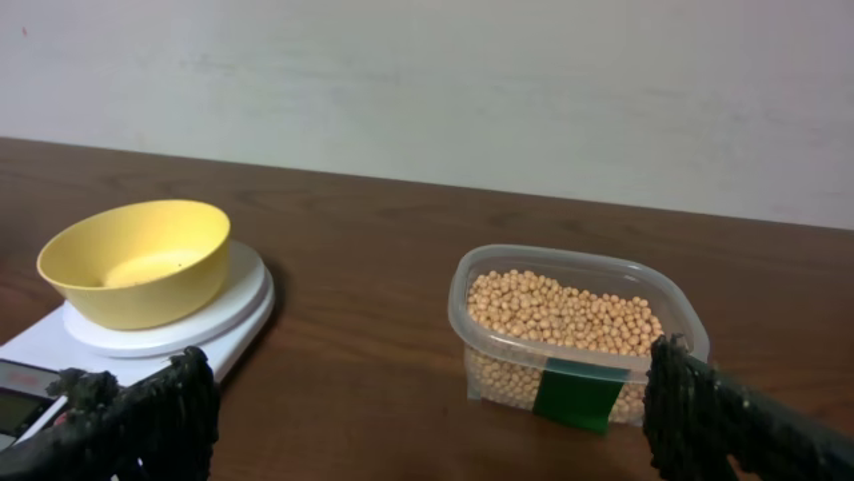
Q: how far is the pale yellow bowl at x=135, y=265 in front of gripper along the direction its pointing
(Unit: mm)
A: 229 mm along the approach axis.
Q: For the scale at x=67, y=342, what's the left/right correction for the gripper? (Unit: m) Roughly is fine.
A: Should be 0.25 m left.
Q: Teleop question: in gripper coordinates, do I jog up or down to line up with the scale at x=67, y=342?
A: In the gripper frame, pointing straight at the scale at x=67, y=342 requires the gripper to move down.
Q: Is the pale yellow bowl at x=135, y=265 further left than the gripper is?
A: yep
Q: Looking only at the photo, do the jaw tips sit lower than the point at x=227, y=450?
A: Nope.
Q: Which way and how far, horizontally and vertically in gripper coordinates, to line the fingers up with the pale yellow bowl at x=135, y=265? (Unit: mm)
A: The gripper should go 231 mm left and 90 mm down.
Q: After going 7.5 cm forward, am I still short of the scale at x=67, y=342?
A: yep
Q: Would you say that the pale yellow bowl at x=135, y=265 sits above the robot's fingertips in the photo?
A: Yep.
